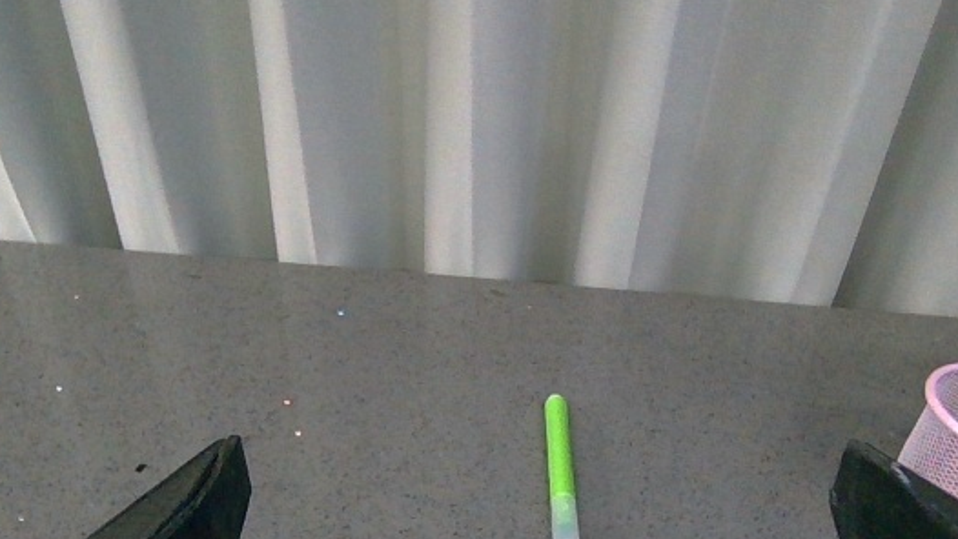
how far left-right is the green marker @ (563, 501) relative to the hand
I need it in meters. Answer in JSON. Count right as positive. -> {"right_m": 0.049}
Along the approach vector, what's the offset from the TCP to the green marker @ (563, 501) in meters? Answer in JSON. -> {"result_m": 0.244}
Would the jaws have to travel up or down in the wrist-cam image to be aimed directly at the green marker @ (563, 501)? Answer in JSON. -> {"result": "down"}
